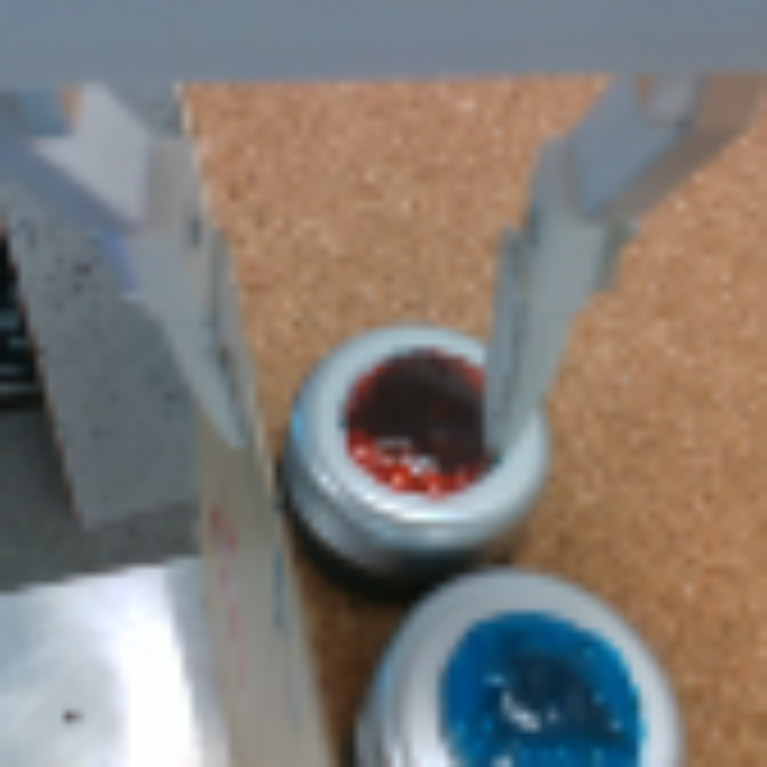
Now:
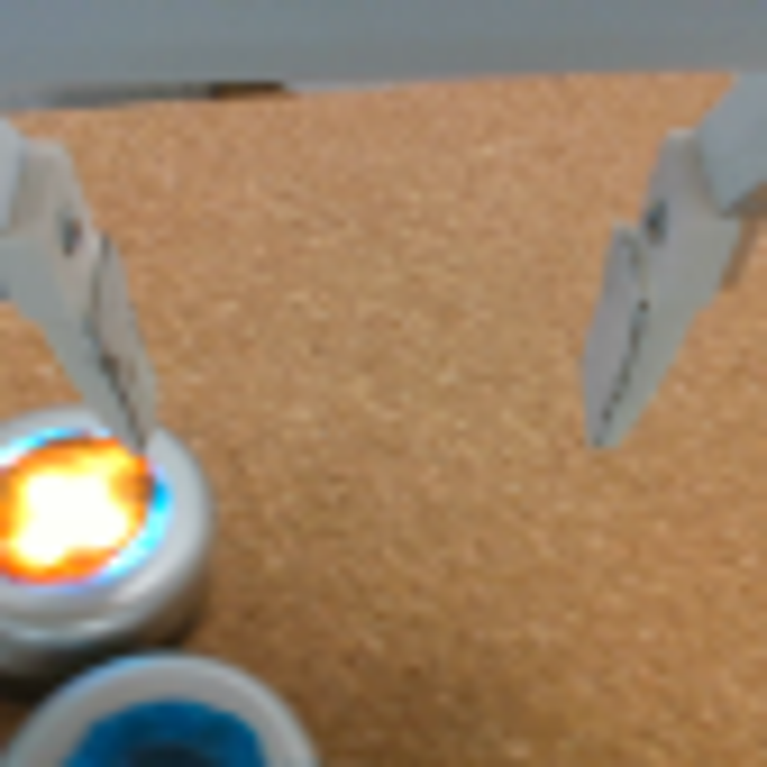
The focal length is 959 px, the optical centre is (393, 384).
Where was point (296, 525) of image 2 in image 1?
[600, 461]
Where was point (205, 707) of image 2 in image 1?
[562, 621]
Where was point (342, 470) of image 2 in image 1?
[643, 412]
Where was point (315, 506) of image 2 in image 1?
[618, 445]
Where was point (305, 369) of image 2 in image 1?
[604, 309]
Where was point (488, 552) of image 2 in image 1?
out of view
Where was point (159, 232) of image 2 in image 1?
[459, 164]
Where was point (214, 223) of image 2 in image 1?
[511, 158]
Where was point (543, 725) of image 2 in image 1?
out of view
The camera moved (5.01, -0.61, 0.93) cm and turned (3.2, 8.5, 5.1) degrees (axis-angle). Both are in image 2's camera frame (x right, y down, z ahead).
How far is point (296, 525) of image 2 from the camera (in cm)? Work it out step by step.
In image 1: (600, 461)
Lens distortion: small
Without the rotation = (600, 461) rotated by (-3.2, -8.5, -5.1) degrees = (464, 501)
Disparity in x = 464 − 296 = 168 px
Pixels from centre = 464 − 393 = 71 px
Depth = (focal length × move right − pixels from centre × move ahead) ÷ disparity = (959 × 5.01 − 71 × 0.93) ÷ 168 = (4804.59 − 66.03) ÷ 168 = 4738.56 ÷ 168 = 28.2 cm
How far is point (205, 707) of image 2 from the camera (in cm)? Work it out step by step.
In image 1: (562, 621)
Lens distortion: small
Without the rotation = (562, 621) rotated by (-3.2, -8.5, -5.1) degrees = (442, 665)
Disparity in x = 442 − 205 = 237 px
Pixels from centre = 442 − 393 = 49 px
Depth = (focal length × move right − pixels from centre × move ahead) ÷ disparity = (959 × 5.01 − 49 × 0.93) ÷ 237 = (4804.59 − 45.57) ÷ 237 = 4759.02 ÷ 237 = 20.1 cm
